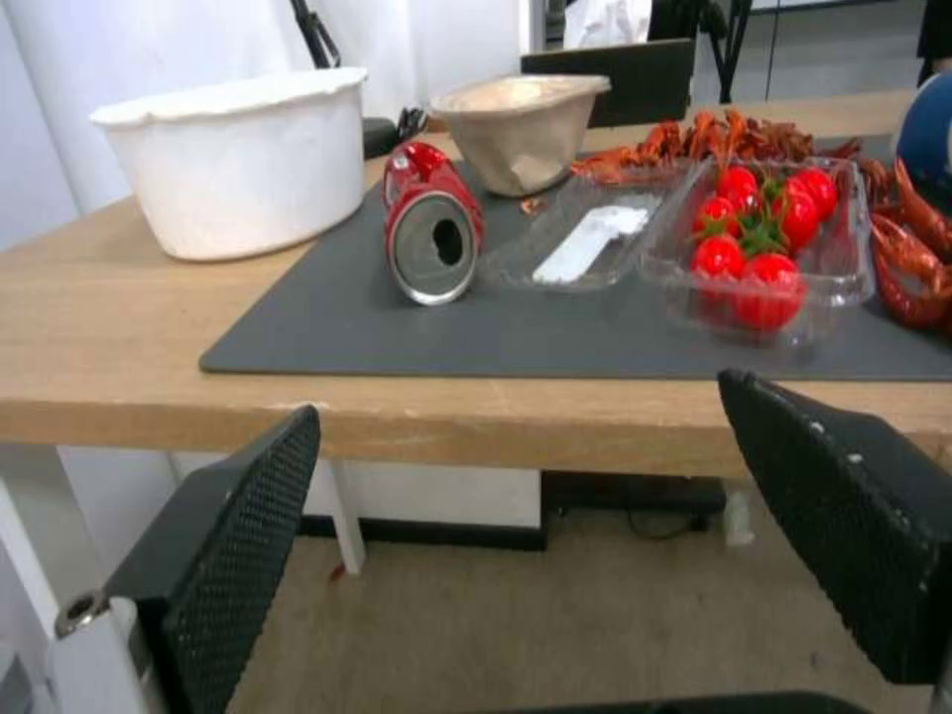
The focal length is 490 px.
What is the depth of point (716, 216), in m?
0.305
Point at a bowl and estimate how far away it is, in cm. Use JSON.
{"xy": [517, 127], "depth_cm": 40.2}
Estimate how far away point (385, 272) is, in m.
0.350
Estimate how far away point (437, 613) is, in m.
1.064
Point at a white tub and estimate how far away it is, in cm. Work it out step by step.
Pixel: (246, 167)
Endpoints: (133, 187), (362, 147)
Span in pixels = √((362 − 133)² + (187 − 147)²) = 232 px
Real span ≈ 18.8 cm
Depth = focal length × real span ÷ span in pixels = 490 × 18.8 ÷ 232 = 39.7 cm
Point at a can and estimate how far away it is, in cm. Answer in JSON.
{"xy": [434, 214], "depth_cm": 28.2}
